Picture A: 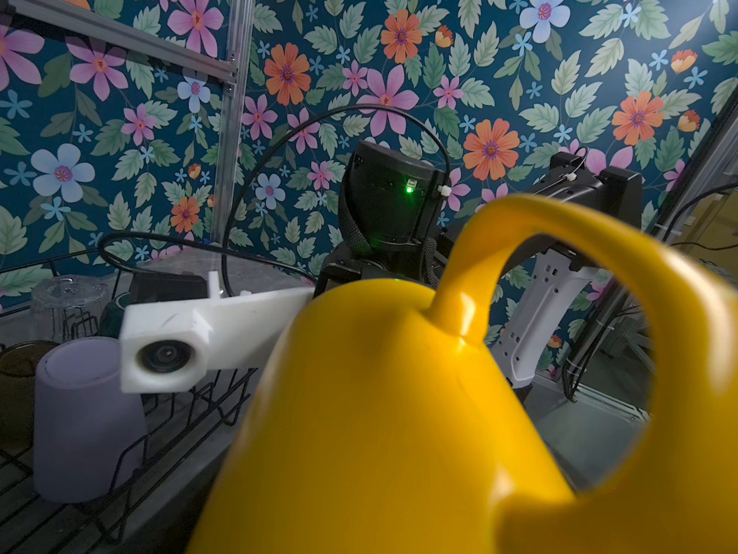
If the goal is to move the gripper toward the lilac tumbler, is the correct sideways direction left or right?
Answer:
left
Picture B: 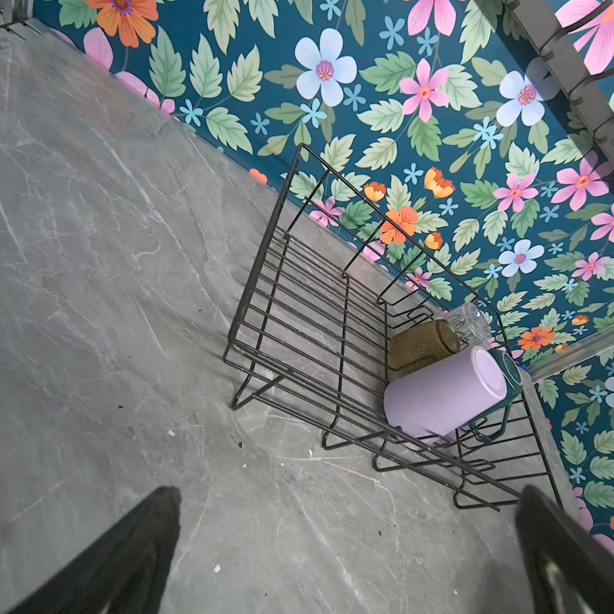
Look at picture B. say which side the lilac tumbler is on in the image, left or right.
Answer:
right
